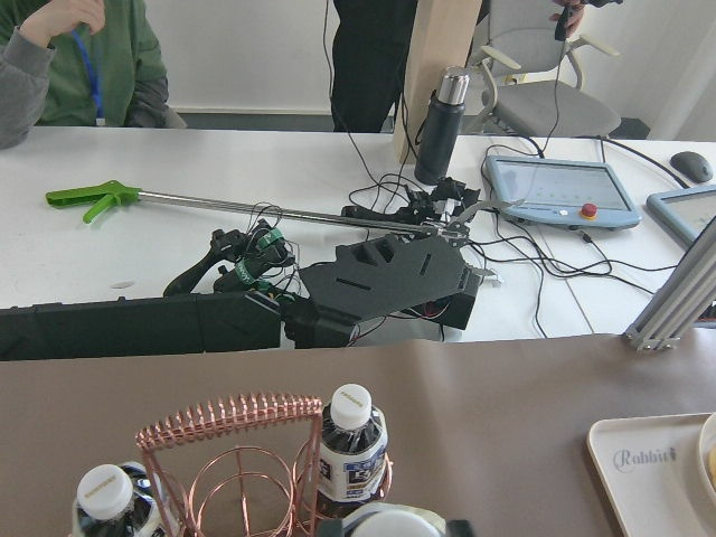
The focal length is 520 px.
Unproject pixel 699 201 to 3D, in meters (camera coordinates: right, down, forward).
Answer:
(0.762, -0.155, 1.158)

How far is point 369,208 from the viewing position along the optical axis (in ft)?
3.461

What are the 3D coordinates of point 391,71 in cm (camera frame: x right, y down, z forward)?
(8.5, -52.9, 137.3)

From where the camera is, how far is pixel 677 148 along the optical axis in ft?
4.481

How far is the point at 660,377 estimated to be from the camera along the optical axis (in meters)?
0.712

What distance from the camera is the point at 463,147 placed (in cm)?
125.9

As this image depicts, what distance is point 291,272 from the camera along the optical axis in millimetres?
877

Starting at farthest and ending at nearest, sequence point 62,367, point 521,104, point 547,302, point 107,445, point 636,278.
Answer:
point 521,104 > point 636,278 > point 547,302 > point 62,367 > point 107,445

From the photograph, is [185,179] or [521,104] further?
[521,104]

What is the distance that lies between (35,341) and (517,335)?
2.328 ft

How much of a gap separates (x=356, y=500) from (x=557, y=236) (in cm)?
78.9

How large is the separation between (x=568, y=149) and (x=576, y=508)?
968 mm

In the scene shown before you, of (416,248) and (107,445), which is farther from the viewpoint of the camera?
(416,248)

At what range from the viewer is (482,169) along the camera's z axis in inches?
47.28

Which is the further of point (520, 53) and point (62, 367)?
point (520, 53)

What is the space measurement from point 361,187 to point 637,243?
0.582 m

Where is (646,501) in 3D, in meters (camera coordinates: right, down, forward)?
(0.326, 0.261, 0.587)

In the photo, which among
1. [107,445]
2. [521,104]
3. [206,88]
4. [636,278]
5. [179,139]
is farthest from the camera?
[206,88]

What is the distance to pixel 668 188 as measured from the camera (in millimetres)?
1226

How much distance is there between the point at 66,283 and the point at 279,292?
35.1 cm

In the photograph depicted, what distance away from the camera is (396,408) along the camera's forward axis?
0.635 meters

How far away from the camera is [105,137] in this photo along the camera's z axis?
3.723ft

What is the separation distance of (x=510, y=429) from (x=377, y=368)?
0.178 metres
